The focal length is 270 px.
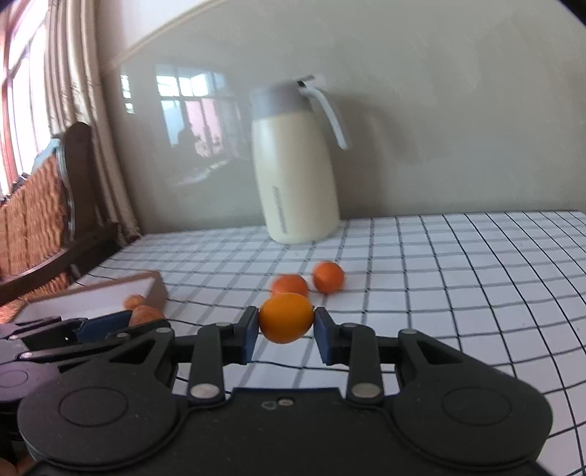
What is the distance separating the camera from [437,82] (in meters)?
0.382

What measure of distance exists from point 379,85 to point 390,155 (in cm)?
13.9

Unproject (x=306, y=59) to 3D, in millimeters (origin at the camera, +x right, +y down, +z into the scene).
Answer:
(37, -369, 439)

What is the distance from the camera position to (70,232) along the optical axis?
0.584m

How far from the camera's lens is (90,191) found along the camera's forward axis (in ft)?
2.074

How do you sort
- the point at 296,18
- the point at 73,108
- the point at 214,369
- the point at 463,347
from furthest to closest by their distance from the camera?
the point at 73,108 → the point at 296,18 → the point at 463,347 → the point at 214,369

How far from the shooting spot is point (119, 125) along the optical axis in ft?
2.077

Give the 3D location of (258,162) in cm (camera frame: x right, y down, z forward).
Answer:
(-4.7, -14.2, 43.1)

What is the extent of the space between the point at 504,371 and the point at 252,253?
40.6 cm

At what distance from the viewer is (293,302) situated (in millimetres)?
136

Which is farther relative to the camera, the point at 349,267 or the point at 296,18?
the point at 296,18

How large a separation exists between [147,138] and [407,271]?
0.692m

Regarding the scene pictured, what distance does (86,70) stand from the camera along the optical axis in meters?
0.518

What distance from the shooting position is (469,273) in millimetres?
284

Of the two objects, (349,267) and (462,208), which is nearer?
(349,267)

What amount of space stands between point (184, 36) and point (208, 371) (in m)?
0.718

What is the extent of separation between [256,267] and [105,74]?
78.0cm

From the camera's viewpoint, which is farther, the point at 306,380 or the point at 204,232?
the point at 204,232

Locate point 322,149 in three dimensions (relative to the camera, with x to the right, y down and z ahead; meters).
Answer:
(0.056, -0.159, 0.415)

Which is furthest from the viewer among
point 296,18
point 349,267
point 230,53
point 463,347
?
point 230,53

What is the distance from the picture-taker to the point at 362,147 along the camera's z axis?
484mm

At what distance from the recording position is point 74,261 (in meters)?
0.541
